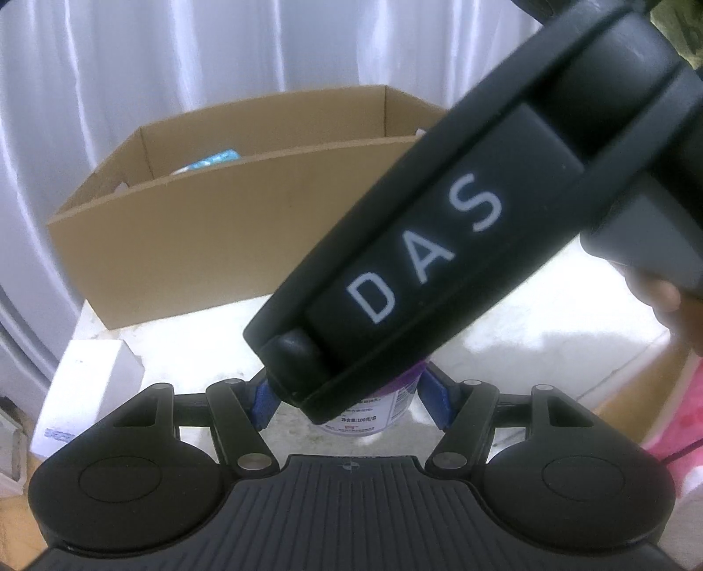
Prompt: How much more distant from the viewpoint is the spot at pixel x=171, y=305 than the spot at pixel x=389, y=465? Don't use digits.
Response: Thirteen centimetres.

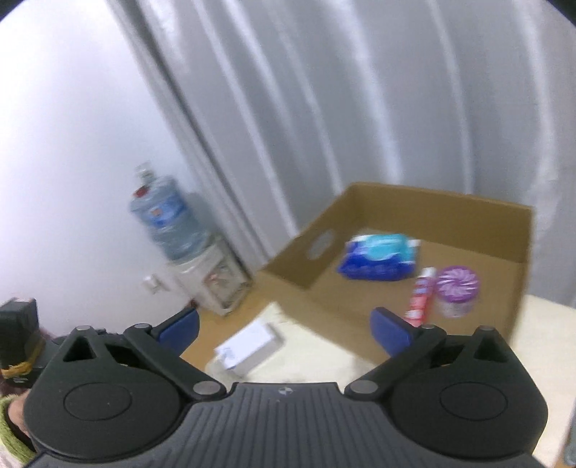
Prompt: How much more distant from the viewpoint is the spot at pixel x=160, y=138 than the spot at pixel x=297, y=110? Don't use digits.
Response: Fifty centimetres.

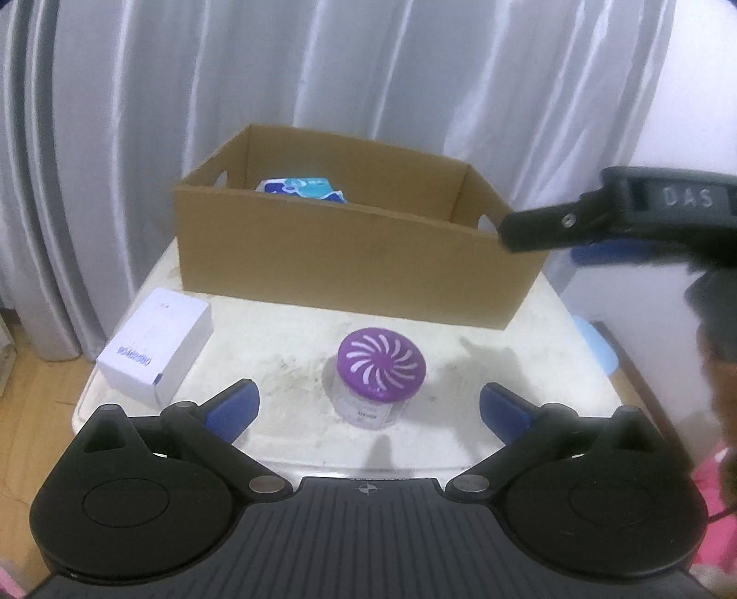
Prompt: How much more distant from the viewpoint is the spot at pixel x=138, y=253 than the spot at pixel x=276, y=56? Don't use digits.
Response: Seventeen centimetres.

